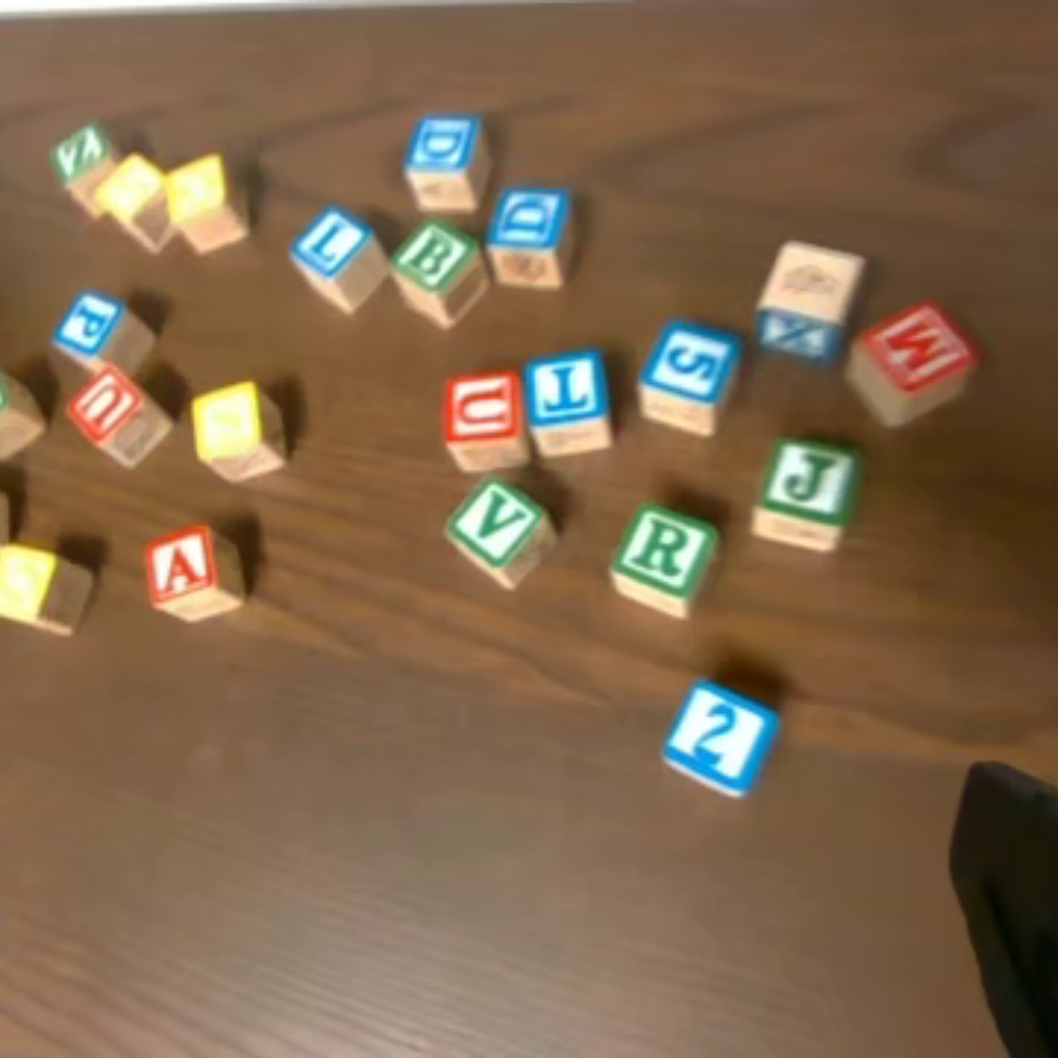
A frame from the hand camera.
- Is the width of the green cube at pixel <809, 486> shorter than 5.2 centimetres?
- yes
- To end up at the blue block at pixel <568, 386>, should the yellow block at pixel <24, 568> be nudged left or right?
- right
- Is the blue block at pixel <568, 386> narrow enough to fit between the fingers when they open to 5 centimetres?
- yes
- Imagine someone sliding the yellow block at pixel <24, 568> over to the green cube at pixel <809, 486>. Right or left, in the image?
- right
